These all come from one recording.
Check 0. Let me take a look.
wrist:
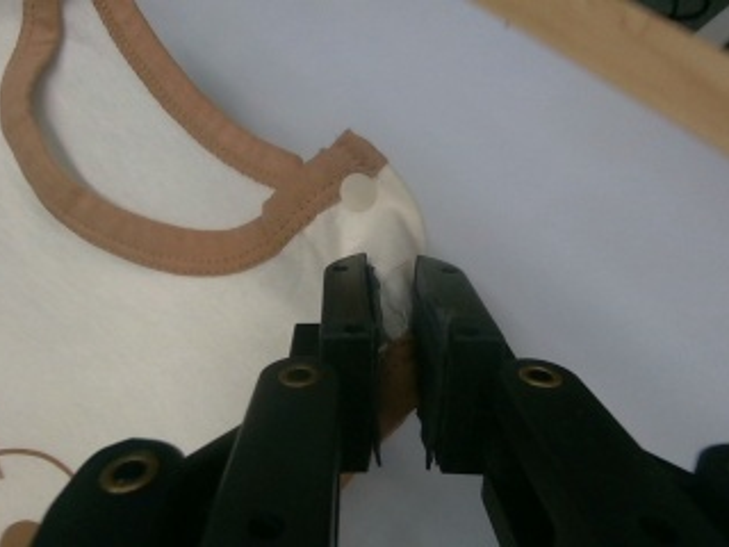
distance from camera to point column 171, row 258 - 12.5cm.
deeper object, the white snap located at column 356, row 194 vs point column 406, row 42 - Point column 406, row 42.
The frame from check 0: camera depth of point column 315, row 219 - 10.6cm.
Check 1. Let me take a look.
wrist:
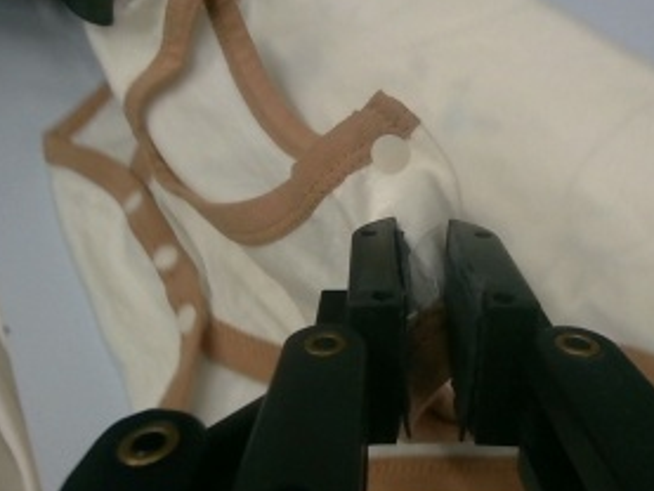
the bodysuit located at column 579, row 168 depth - 17.3cm.
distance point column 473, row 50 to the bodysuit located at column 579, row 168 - 7.3cm.
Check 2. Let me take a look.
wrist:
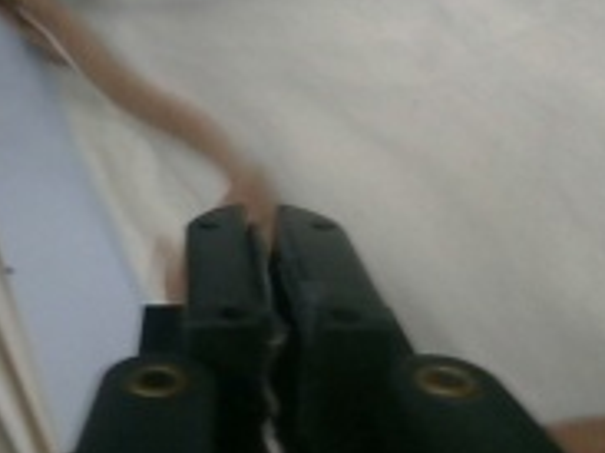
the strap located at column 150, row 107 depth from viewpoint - 19.9cm.
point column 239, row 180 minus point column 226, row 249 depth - 8.9cm.
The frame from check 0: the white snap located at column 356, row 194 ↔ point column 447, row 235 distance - 10.8cm.
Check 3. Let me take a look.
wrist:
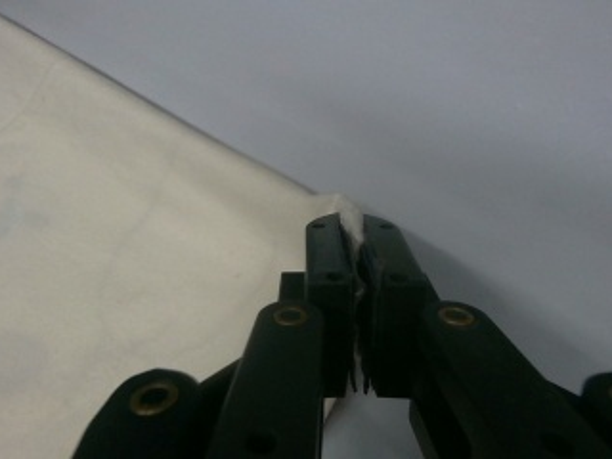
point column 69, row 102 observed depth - 16.9cm.
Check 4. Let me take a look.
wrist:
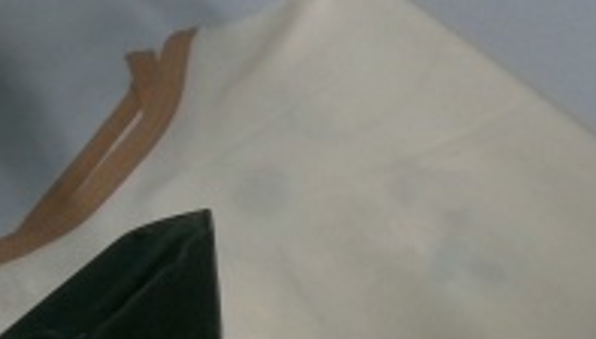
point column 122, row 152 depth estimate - 27.4cm.
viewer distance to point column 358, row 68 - 26.5cm.
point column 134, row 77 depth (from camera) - 30.3cm.
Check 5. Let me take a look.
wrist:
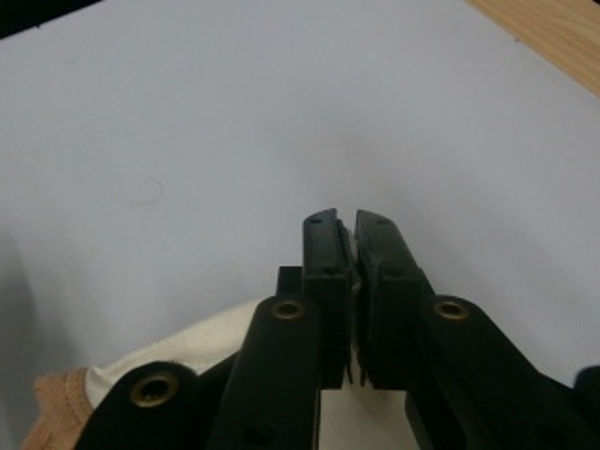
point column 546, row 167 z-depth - 20.1cm.
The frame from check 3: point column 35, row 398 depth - 11.8cm.
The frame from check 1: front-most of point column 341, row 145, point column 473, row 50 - Point column 341, row 145.
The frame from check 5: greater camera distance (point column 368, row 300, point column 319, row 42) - Point column 319, row 42.
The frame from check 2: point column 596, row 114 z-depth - 18.4cm.
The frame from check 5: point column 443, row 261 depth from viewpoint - 18.1cm.
